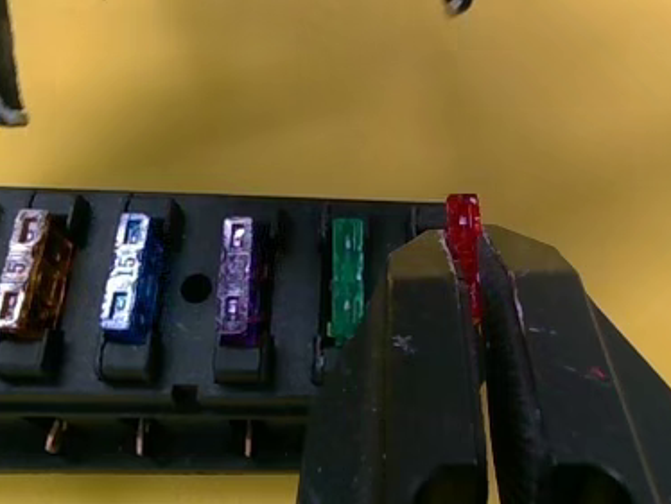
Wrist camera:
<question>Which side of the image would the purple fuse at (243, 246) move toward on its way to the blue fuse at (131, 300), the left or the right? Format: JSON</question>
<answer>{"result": "left"}</answer>
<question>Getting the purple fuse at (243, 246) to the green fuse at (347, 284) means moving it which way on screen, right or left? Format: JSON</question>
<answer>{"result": "right"}</answer>
